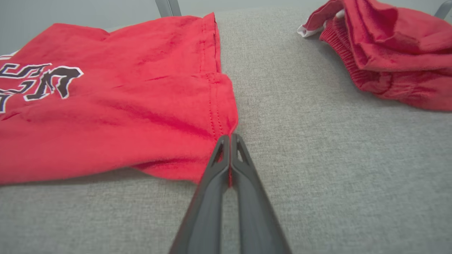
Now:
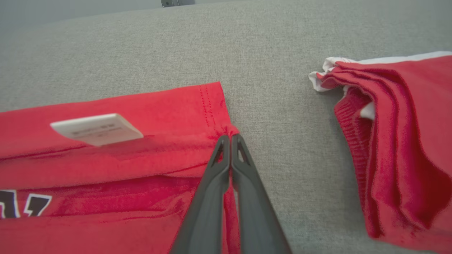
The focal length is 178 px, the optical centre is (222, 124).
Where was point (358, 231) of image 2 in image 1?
[360, 103]
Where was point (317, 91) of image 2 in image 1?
[305, 37]
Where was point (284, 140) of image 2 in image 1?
[288, 63]
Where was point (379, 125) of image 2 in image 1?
[348, 8]
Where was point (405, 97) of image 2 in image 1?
out of view
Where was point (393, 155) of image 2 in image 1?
[362, 21]
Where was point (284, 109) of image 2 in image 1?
[284, 48]
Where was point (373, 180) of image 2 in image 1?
[354, 38]
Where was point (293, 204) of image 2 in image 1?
[305, 94]
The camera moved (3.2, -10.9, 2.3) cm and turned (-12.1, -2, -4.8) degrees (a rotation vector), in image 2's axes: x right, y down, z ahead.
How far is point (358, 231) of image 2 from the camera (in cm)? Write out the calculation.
In image 1: (360, 103)
Lens distortion: too large to triangulate
Estimated depth ≈ 11.4 cm
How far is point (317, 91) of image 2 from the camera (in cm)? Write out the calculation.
In image 1: (305, 37)
Lens distortion: small
Corrected for the turn = (305, 37) rotated by (12.1, 2, 4.8) degrees = (335, -9)
Shift in y = -9 - 91 = -100 px
Pixels from centre = -9 - 124 = -133 px
Depth = (focal length · move down - pixels from centre · move ahead) / shift = (178 · (-10.9) - (-133) · 2.3) / (-100) = (-1940.2 - (-305.9)) / (-100) = -1634.3 / (-100) = 16.3 cm
